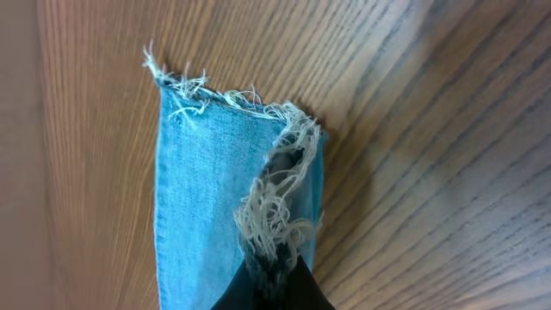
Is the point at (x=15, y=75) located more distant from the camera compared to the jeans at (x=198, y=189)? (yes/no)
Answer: yes
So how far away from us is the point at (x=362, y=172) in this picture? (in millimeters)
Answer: 153 millimeters
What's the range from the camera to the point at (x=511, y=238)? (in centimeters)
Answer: 13.1 centimeters
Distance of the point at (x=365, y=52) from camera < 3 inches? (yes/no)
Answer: no
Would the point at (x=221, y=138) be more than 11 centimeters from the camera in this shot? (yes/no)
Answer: yes
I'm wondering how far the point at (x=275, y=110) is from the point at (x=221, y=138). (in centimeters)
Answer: 4.6 centimeters
